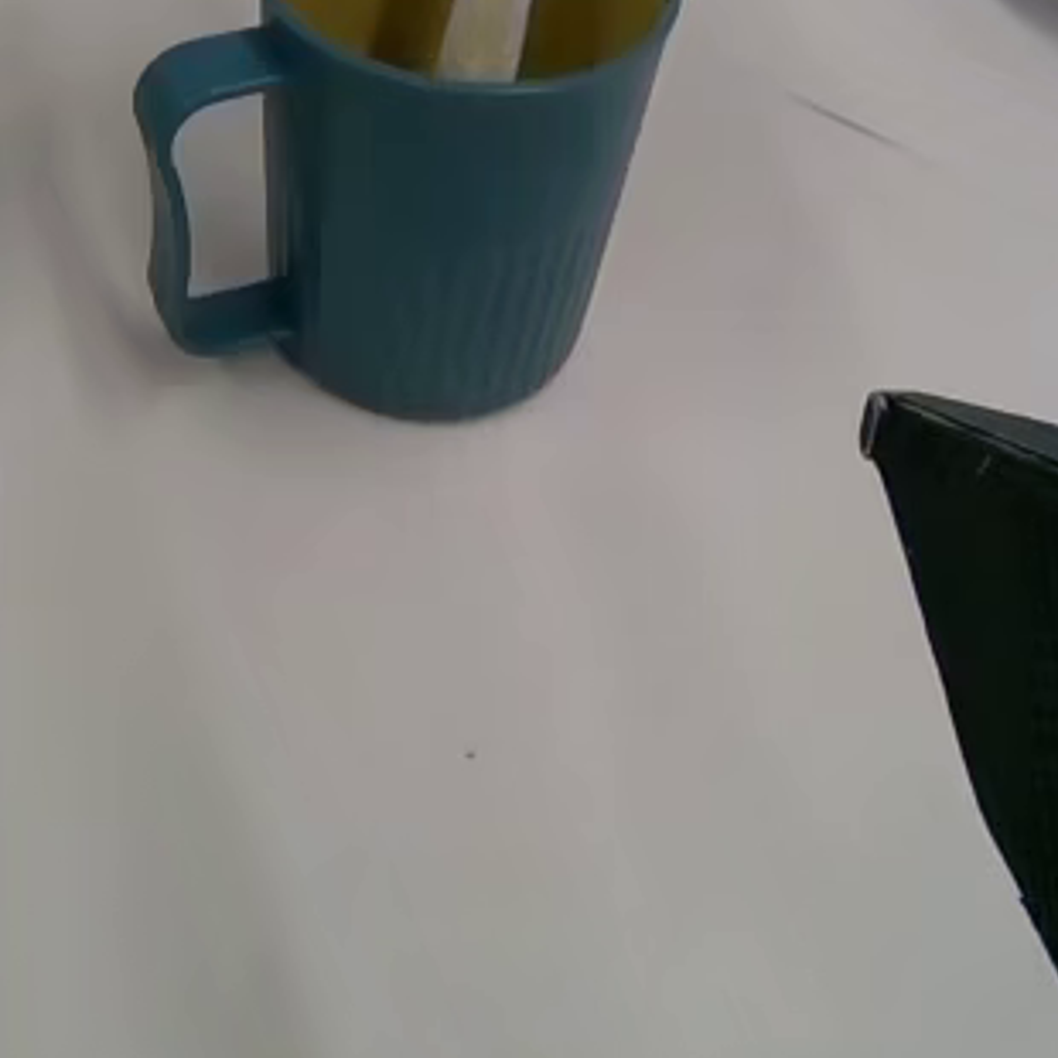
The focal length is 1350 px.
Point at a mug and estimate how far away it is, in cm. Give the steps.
Pixel: (438, 209)
Edge pixels: (164, 55), (618, 192)
Size in pixels = √((618 − 164)² + (192 − 55)²) = 474 px
Real size ≈ 8.9 cm
Distance = focal length × real size ÷ size in pixels = 1350 × 8.9 ÷ 474 = 25.3 cm
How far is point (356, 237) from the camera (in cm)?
24.8
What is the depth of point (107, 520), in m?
0.268
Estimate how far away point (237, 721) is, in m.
0.239
